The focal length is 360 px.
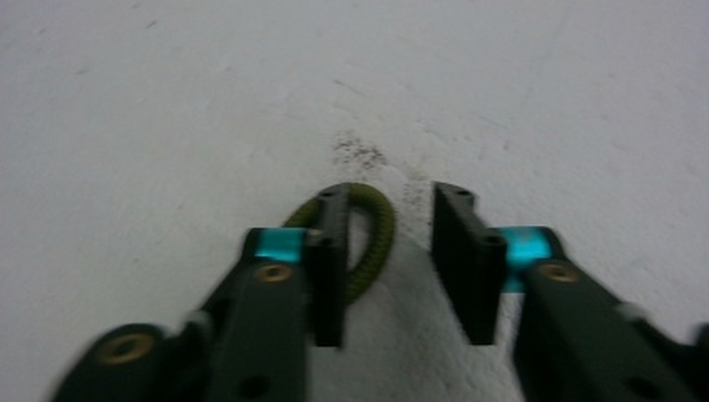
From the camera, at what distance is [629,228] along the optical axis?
108mm

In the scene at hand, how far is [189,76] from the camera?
13.4cm

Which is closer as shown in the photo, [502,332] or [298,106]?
[502,332]

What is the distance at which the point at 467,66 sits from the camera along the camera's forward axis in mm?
135

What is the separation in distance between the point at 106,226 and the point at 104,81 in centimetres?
6.0

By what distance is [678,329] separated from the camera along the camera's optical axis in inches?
3.64

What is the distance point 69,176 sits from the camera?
116mm

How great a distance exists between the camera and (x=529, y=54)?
138 millimetres

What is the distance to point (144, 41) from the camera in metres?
0.142

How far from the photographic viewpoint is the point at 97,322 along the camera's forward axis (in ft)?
0.318

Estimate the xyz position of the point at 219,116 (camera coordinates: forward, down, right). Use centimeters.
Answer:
(12.6, -2.9, -4.7)

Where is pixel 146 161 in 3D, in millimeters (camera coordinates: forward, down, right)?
(118, -13, -68)

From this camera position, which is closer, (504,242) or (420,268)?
(504,242)

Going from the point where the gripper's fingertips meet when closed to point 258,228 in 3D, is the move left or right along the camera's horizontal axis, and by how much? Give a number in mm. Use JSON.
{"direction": "left", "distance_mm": 29}

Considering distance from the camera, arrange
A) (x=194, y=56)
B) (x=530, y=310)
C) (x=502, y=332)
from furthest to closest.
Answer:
1. (x=194, y=56)
2. (x=502, y=332)
3. (x=530, y=310)

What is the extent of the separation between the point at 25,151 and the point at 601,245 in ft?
0.605

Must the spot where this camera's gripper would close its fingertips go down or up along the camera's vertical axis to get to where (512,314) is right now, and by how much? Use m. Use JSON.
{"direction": "down", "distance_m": 0.020}

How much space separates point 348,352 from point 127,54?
13.6 centimetres

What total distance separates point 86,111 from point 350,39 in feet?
0.325

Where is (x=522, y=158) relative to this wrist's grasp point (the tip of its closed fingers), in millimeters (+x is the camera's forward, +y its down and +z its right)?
(6, -20, 46)

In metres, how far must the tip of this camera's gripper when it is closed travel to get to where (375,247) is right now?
0.012

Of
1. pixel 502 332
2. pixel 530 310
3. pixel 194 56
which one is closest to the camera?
pixel 530 310

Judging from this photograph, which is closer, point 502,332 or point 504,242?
point 504,242

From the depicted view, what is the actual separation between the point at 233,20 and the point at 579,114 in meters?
0.136

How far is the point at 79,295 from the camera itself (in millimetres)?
100

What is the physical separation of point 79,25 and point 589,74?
7.86 inches

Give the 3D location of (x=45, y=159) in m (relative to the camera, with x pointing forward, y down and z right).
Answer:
(0.119, -0.013, -0.101)
